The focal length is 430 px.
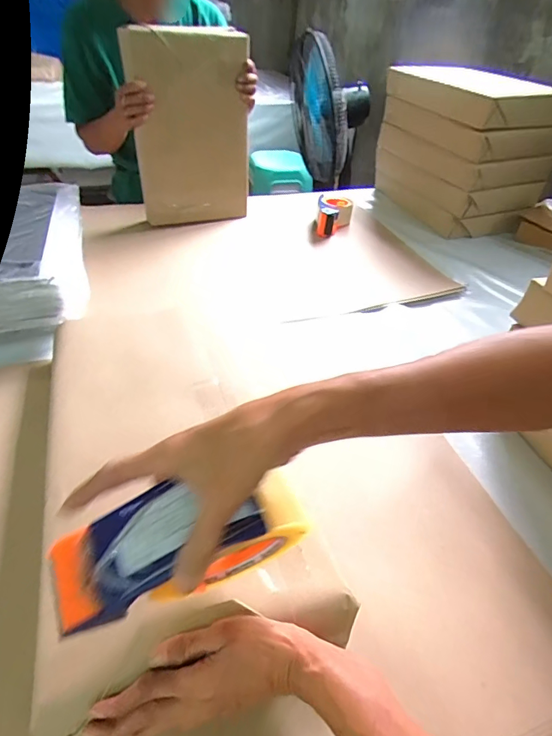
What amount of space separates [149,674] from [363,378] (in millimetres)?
274

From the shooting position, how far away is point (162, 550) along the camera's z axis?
0.262 m

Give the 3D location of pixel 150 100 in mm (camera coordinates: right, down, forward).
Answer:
(-265, -567, 922)

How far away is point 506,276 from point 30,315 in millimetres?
956

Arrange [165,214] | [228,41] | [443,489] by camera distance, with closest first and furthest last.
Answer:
[443,489]
[228,41]
[165,214]

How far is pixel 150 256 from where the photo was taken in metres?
0.994

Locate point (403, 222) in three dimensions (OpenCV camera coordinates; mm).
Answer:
(343, -391, 1161)

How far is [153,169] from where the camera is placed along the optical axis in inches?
41.65

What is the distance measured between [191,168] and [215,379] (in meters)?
0.721

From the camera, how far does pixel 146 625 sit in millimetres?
351

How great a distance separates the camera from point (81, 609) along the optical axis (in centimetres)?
26.2

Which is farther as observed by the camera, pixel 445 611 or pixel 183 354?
pixel 183 354

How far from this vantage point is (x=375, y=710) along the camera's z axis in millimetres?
287

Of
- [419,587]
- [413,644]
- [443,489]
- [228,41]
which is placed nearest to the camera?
[413,644]

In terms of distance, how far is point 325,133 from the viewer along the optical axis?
1.657 metres

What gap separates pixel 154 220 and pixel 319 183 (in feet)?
3.367

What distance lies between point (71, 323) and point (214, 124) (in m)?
0.632

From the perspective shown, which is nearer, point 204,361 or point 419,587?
point 419,587

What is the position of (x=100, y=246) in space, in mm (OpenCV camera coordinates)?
(-396, -274, 978)

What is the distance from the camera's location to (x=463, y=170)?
104.0 cm

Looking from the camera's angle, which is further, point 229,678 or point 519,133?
point 519,133

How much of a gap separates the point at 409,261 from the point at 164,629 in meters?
0.925

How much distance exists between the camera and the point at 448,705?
1.220ft
